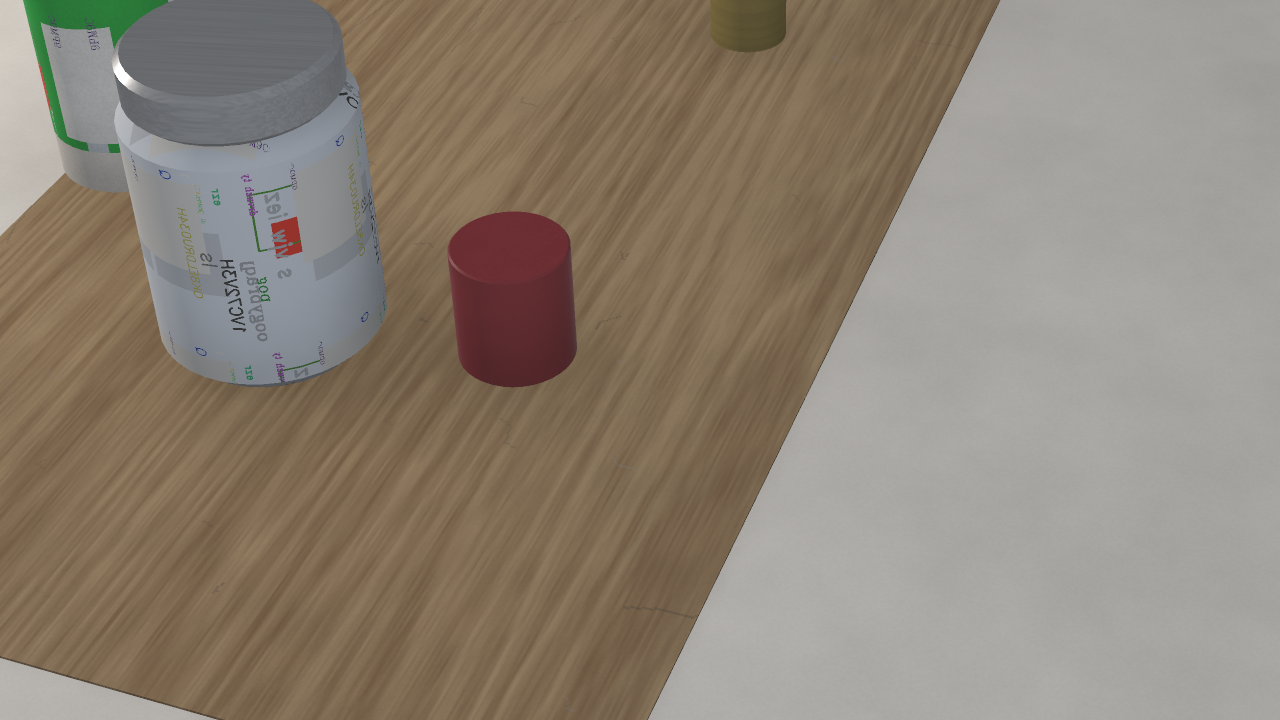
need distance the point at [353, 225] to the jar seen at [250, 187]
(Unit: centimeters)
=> 3.8
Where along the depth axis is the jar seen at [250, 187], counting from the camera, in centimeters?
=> 55.6
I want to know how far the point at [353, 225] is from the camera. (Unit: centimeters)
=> 58.5
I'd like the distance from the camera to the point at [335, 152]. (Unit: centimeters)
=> 56.7
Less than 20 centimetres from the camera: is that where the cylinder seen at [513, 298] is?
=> no
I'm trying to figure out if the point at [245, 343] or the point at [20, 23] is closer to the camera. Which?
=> point at [245, 343]
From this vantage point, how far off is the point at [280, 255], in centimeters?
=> 57.2
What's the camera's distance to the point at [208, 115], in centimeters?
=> 54.5
